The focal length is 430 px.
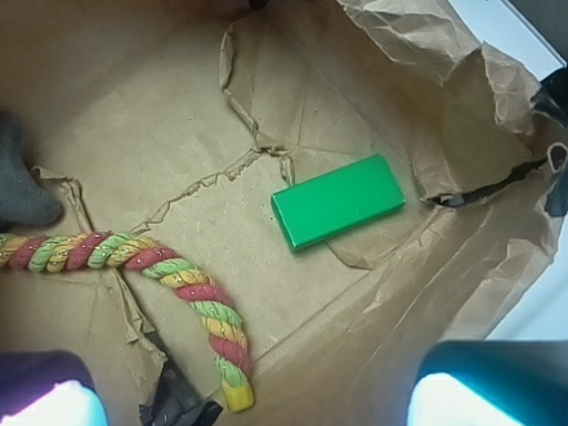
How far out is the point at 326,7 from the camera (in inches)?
8.87

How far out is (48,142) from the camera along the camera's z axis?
0.220 m

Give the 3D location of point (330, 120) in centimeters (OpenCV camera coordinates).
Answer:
(2.6, -5.1, 24.0)

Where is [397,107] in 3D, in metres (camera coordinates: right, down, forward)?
(0.060, -0.056, 0.232)

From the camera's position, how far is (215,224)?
223 mm

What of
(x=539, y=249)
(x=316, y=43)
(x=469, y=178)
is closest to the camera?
(x=539, y=249)

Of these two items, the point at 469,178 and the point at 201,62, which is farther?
the point at 201,62

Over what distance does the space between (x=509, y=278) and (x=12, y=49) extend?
0.221 m

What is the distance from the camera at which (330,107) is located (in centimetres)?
24.1

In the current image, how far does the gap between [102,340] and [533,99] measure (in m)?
0.202

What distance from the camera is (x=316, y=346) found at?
0.210m

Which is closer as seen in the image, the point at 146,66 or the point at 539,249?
the point at 539,249

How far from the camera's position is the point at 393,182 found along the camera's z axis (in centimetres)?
22.0

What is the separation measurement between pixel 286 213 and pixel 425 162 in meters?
0.075

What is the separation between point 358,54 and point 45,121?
0.172 metres

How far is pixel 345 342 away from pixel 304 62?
15.2 centimetres

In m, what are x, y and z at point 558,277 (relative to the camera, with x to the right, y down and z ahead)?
(0.145, 0.034, 0.228)

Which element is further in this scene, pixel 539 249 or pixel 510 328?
pixel 510 328

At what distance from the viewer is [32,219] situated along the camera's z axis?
7.84 inches

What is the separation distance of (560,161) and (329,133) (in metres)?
0.141

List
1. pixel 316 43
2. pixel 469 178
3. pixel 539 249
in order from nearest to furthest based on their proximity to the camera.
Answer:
pixel 539 249 < pixel 469 178 < pixel 316 43

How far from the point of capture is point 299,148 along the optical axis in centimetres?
23.5

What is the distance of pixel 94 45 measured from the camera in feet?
0.706
